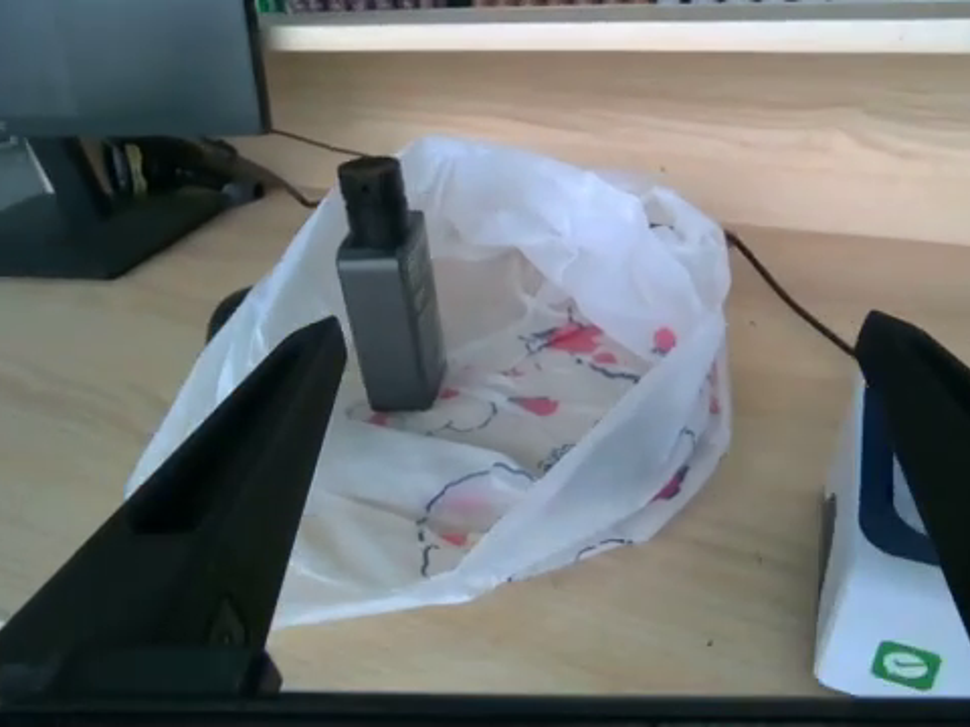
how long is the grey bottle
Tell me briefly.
It comes to about 5.4 inches.
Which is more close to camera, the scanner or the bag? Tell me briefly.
The nearer one is the scanner.
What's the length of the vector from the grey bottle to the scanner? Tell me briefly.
Approximately 10.3 inches.
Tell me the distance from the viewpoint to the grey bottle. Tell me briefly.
It's about 13.3 inches away.
